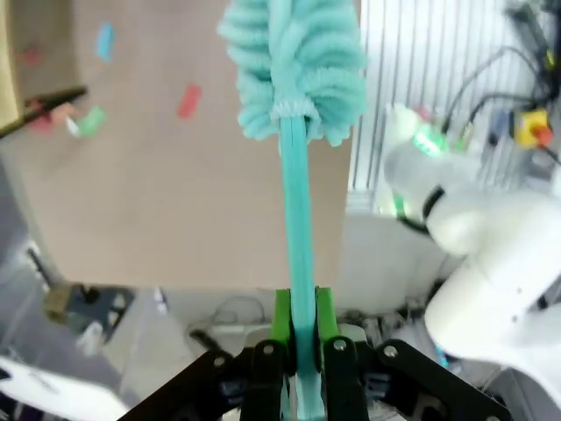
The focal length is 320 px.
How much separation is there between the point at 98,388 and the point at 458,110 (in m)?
1.43

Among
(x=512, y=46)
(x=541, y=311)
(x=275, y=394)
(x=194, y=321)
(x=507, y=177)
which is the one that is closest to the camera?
(x=275, y=394)

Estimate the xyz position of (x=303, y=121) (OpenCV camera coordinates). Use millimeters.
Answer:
(7, -34, 113)

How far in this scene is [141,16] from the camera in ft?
1.11

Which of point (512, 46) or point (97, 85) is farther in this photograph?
point (512, 46)

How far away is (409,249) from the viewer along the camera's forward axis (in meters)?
1.69

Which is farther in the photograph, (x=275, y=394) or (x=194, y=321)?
(x=194, y=321)

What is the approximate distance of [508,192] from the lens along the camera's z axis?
1.083 feet

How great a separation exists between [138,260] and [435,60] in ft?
2.22

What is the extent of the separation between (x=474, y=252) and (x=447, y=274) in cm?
169.0

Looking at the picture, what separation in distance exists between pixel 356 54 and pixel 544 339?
365 mm

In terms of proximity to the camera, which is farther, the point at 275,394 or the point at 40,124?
the point at 40,124

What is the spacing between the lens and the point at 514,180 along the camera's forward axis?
25.25 inches

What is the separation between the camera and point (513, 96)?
524mm

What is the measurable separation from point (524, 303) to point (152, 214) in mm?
553

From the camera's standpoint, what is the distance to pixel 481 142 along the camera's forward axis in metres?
0.58

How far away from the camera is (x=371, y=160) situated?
2.032 ft

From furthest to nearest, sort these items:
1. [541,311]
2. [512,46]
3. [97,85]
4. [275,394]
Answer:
[512,46], [97,85], [541,311], [275,394]

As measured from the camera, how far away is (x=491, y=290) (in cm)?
30.3

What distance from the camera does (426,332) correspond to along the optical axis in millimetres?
1853

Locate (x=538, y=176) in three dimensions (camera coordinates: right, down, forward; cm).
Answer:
(66.4, -10.2, 63.8)

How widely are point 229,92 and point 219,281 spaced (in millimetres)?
348

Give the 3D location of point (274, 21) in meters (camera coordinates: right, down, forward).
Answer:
(-0.004, -0.074, 0.106)
